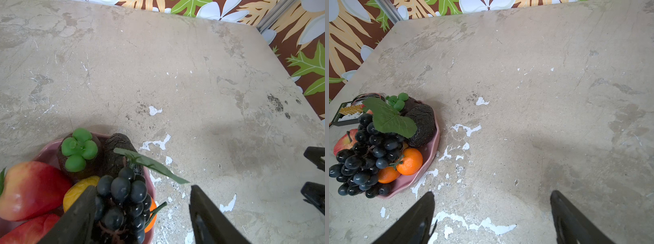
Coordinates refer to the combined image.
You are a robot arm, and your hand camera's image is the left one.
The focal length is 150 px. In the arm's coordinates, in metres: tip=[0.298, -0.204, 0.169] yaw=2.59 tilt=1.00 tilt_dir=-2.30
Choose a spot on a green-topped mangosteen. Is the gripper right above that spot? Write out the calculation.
Green-topped mangosteen: pixel (78, 149)
Spot straight below the gripper: (116, 197)
Gap right in the image ≈ -0.058 m
Gap up in the image ≈ 0.048 m
Image right, in the arm's axes = (cos(yaw), sin(yaw)) = (cos(2.59), sin(2.59)) = (-0.852, 0.524)
Image up, in the arm's axes = (-sin(yaw), cos(yaw)) = (-0.524, -0.852)
Move = gap right × image right + gap up × image up = -0.058 × (-0.852, 0.524) + 0.048 × (-0.524, -0.852) = (0.024, -0.071) m
New position = tip + move = (0.298, -0.204) + (0.024, -0.071) = (0.322, -0.275) m
Distance to move = √(0.024² + (-0.071)²) = 0.075 m
Lined up (within 0.02 m)? 0.075 ≥ 0.02, so no
